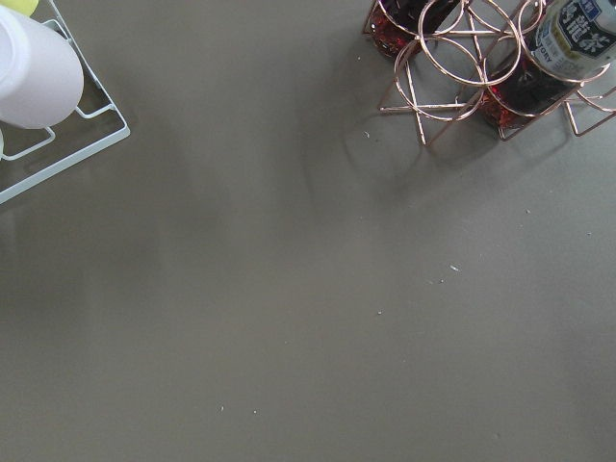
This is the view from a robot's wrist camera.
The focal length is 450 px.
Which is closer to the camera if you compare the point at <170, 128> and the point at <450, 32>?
The point at <170, 128> is closer.
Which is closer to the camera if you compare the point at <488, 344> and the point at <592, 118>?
The point at <488, 344> is closer.
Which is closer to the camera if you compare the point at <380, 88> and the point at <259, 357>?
The point at <259, 357> is closer.
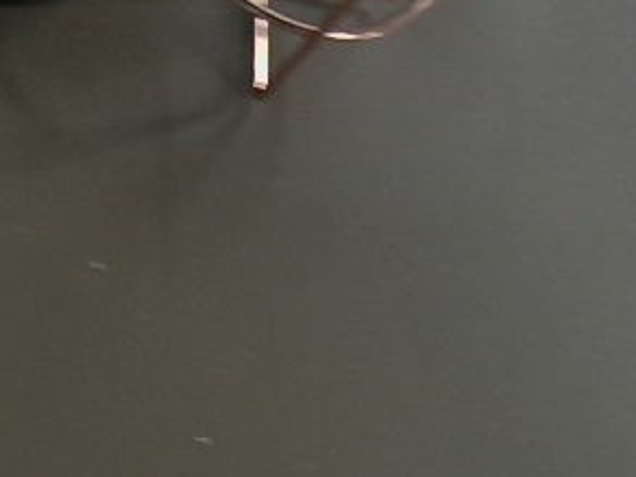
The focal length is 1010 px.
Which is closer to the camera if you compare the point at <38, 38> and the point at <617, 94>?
The point at <38, 38> is closer.
